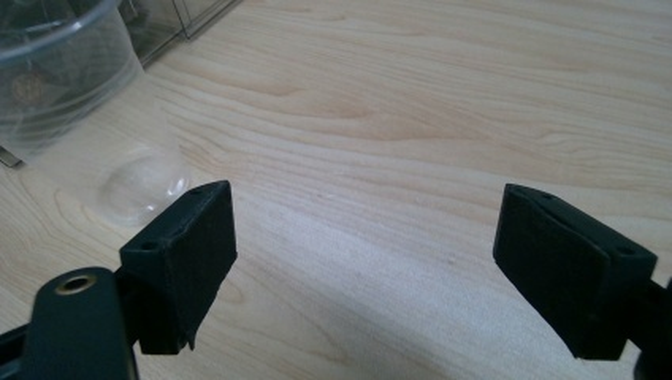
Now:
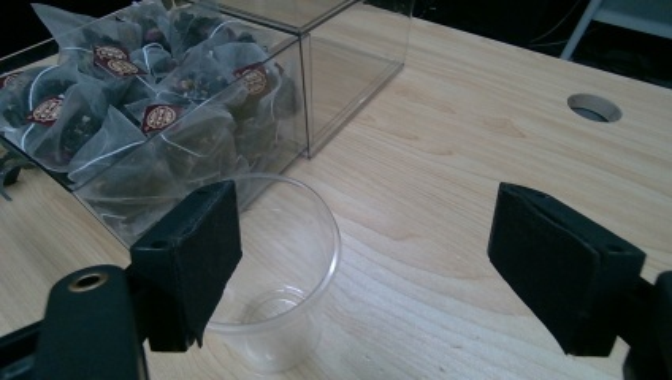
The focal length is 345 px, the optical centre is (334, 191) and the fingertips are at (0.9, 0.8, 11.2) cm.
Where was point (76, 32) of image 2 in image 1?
out of view
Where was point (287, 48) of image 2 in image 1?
out of view
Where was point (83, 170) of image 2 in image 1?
out of view
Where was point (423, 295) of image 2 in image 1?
[306, 137]
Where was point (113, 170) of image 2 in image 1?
out of view
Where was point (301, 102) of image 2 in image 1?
out of view
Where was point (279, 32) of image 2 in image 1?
out of view
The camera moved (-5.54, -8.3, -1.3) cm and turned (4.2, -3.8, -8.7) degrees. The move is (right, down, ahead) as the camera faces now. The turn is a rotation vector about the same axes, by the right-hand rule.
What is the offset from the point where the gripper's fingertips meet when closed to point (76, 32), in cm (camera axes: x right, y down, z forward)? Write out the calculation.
Same point in image 1: out of view, so can't triangulate
Depth ≈ 21.6 cm
Right of the camera ≈ -16.3 cm
Down from the camera ≈ -10.1 cm
Offset = (right, down, depth) − fingertips = (-16.3, -10.1, 21.6) − (0.9, 0.8, 11.2) = (-17.2, -10.9, 10.4) cm
Between the fingers? no
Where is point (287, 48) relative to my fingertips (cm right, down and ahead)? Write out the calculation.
Same point in image 1: out of view, so can't triangulate
Depth ≈ 21.1 cm
Right of the camera = (x − centre x) × depth / focal length = (287 − 334) × 21.1 / 345 = -2.9 cm
Down from the camera = (y − centre y) × depth / focal length = (48 − 191) × 21.1 / 345 = -8.7 cm
Offset = (right, down, depth) − fingertips = (-2.9, -8.7, 21.1) − (0.9, 0.8, 11.2) = (-3.8, -9.5, 9.9) cm
Between the fingers? no
